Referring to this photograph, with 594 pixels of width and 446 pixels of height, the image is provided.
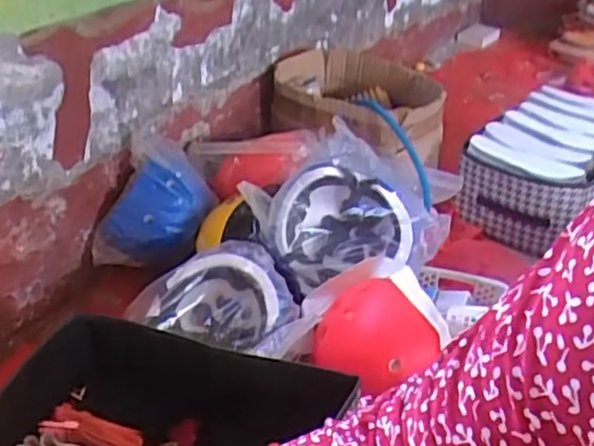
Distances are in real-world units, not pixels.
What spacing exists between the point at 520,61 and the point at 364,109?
1285 millimetres

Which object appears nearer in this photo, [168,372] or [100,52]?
[168,372]

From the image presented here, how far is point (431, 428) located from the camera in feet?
0.979

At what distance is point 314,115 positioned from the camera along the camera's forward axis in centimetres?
154.2

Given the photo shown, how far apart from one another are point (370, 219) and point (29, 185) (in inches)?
22.69

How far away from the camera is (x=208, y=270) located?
1102 mm

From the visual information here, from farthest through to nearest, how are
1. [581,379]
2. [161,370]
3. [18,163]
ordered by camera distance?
[18,163], [161,370], [581,379]

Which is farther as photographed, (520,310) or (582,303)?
(520,310)

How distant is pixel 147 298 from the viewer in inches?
42.76

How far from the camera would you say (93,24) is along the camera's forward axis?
1.149m

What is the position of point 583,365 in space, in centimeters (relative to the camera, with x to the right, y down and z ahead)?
(10.1, 5.0, 24.2)

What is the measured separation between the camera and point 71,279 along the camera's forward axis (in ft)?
4.095

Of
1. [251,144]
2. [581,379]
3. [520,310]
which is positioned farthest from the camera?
[251,144]

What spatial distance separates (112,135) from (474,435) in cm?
108.1

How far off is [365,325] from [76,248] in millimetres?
557

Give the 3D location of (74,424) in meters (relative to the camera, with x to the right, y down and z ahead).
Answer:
(-0.296, 0.268, 0.921)

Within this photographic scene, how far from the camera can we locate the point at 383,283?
41.66 inches

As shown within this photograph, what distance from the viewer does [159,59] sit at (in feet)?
4.220

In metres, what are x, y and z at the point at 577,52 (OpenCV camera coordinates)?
(0.980, -0.593, 2.408)

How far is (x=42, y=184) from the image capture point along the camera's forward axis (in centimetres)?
114.3

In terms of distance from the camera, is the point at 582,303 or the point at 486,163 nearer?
the point at 582,303

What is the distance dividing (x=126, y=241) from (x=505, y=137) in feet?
2.631

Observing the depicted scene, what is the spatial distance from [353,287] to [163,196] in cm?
38.5
